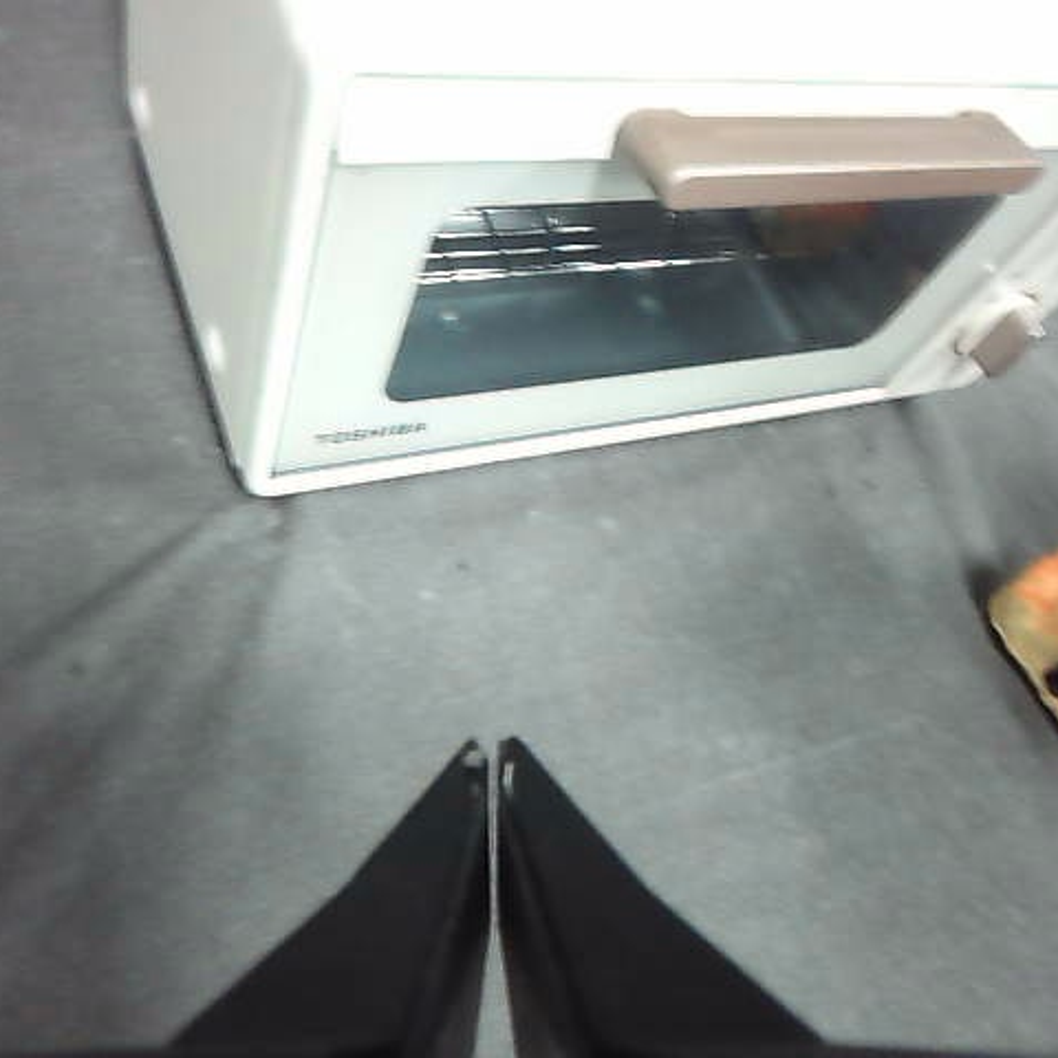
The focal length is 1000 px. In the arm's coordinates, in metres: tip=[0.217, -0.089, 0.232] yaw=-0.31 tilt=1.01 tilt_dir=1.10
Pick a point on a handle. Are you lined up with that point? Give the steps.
Handle: at (706, 164)
Going straight down, the gripper lands at: (321, 1032)
Gap right in the picture ≈ 0.056 m
Gap up in the picture ≈ 0.162 m
Picture right, in the arm's axes = (cos(yaw), sin(yaw)) = (cos(-0.31), sin(-0.31)) = (0.952, -0.305)
Picture up, in the arm's axes = (-sin(yaw), cos(yaw)) = (0.305, 0.952)
Move = gap right · picture right + gap up · picture up = 0.056 · (0.952, -0.305) + 0.162 · (0.305, 0.952) = (0.103, 0.137) m
Goal = tip + move = (0.217, -0.089) + (0.103, 0.137) = (0.320, 0.048) m
Distance to move = √(0.103² + 0.137²) = 0.171 m
Lined up (within 0.02 m)? 0.171 ≥ 0.02, so no
